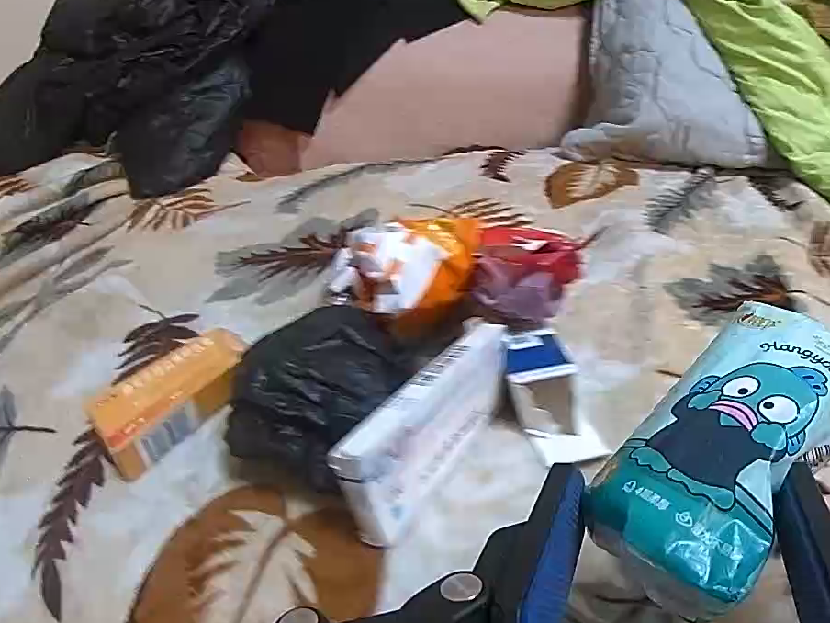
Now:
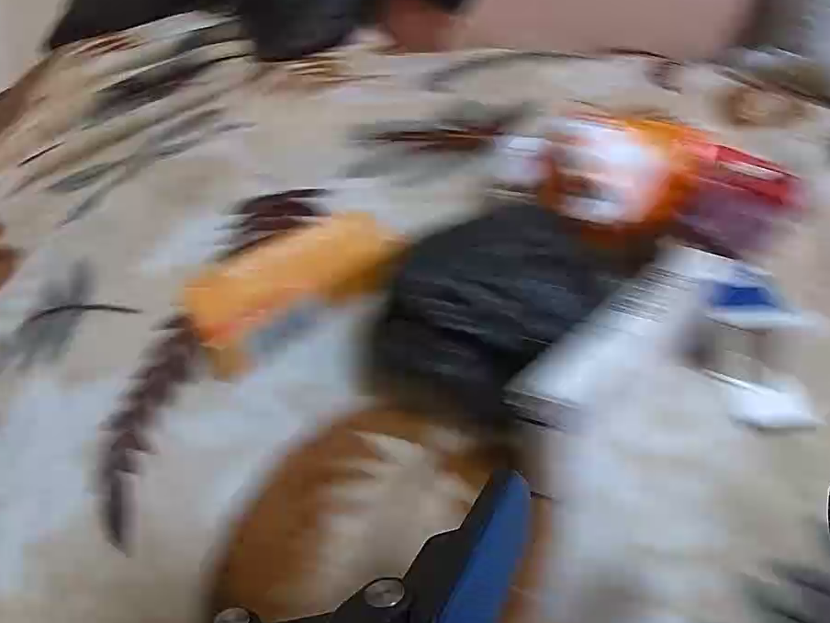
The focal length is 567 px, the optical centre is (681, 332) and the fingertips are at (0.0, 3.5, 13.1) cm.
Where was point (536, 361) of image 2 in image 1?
[349, 433]
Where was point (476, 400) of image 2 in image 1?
[312, 473]
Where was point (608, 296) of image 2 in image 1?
[414, 374]
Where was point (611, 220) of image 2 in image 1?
[404, 310]
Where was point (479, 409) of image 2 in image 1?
[316, 480]
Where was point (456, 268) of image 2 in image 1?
[286, 366]
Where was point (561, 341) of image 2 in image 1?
[370, 415]
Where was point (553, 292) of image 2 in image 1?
[360, 376]
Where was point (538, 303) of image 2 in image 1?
[349, 387]
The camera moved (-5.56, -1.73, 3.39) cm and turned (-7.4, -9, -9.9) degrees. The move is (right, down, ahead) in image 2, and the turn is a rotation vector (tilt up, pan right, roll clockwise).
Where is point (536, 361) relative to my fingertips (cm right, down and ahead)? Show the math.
In image 1: (349, 433)
Lens distortion: too large to triangulate
Depth by eye ~ 19.4 cm
Right of the camera = (x - centre x) * depth / focal length = (536 - 681) * 19.4 / 567 = -5.0 cm
Down from the camera = (y - centre y) * depth / focal length = (361 - 332) * 19.4 / 567 = 1.0 cm
Offset = (right, down, depth) - fingertips = (-5.0, 1.0, 19.4) - (0.0, 3.5, 13.1) = (-5.0, -2.5, 6.3) cm
Between the fingers? no
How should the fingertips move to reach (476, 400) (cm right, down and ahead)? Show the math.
In image 1: (312, 473)
Lens distortion: too large to triangulate
Depth by eye ~ 19.2 cm
Right of the camera ~ -7.3 cm
Down from the camera ~ 2.4 cm
Offset = (right, down, depth) - fingertips = (-7.3, 2.4, 19.2) - (0.0, 3.5, 13.1) = (-7.3, -1.1, 6.1) cm
Between the fingers? no
